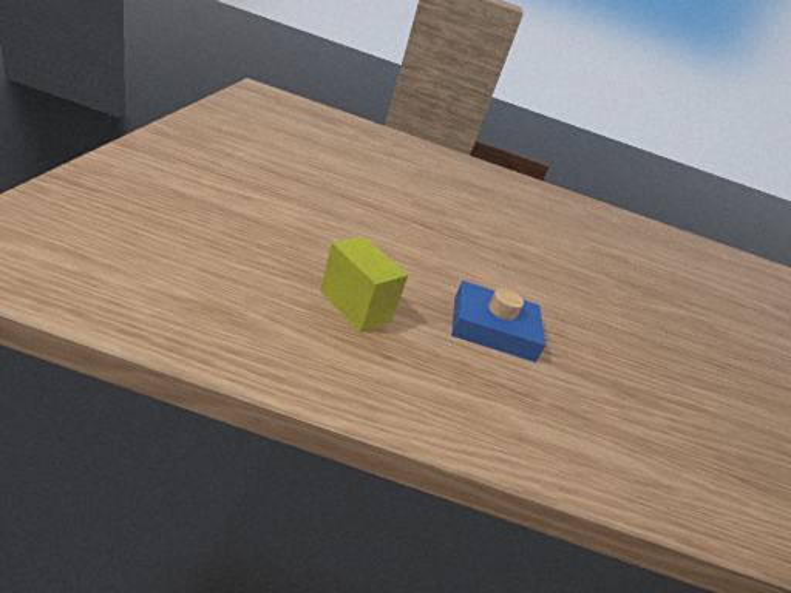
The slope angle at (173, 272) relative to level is 0°.
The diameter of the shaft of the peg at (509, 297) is 2.5cm.
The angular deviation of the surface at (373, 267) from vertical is 89°.
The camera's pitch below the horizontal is 35°.
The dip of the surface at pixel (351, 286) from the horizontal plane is 90°.
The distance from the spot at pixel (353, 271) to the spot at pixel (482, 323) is 11.3cm.
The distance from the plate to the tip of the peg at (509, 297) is 1.4cm.
